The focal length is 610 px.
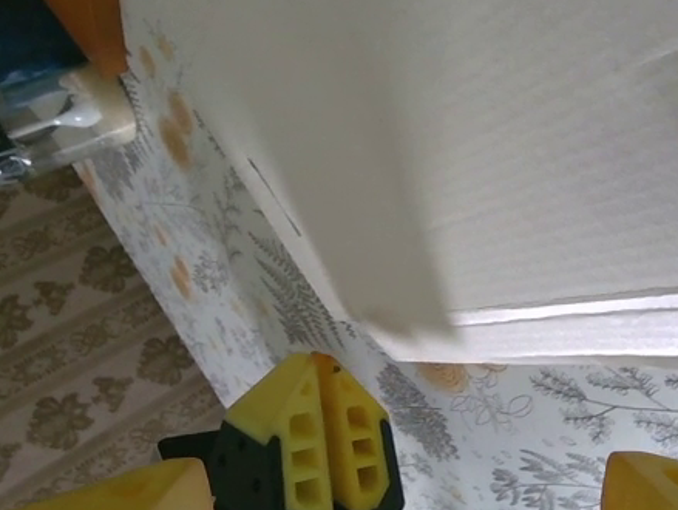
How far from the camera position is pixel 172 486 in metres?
0.082

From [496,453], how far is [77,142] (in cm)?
36.5

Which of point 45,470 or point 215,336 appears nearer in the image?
point 215,336

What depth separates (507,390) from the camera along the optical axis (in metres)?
0.247

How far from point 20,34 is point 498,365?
41.2 centimetres

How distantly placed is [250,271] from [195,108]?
0.118 m

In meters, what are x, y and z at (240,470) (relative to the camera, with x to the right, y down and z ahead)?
(-0.037, 0.081, 0.230)

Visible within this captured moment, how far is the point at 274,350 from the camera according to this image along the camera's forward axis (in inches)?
18.60

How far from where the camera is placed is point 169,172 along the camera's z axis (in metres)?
0.473

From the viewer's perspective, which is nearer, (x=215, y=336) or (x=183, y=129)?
(x=183, y=129)

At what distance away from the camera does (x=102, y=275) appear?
81.6cm

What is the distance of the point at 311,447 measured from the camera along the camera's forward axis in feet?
0.738

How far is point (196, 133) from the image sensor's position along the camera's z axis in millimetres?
390

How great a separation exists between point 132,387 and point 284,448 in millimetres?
622

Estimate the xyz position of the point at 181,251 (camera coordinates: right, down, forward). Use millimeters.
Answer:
(-139, -3, 554)

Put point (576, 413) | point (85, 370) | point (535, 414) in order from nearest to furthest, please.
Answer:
point (576, 413) → point (535, 414) → point (85, 370)

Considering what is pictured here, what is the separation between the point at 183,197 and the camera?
18.67 inches

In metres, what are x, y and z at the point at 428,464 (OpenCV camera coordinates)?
(0.052, 0.121, 0.346)

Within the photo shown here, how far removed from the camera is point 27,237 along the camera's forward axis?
0.802 m

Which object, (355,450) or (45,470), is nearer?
(355,450)

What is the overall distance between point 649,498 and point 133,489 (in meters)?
0.068

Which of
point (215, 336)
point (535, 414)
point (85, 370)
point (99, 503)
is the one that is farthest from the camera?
point (85, 370)

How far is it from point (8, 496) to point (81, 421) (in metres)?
0.103
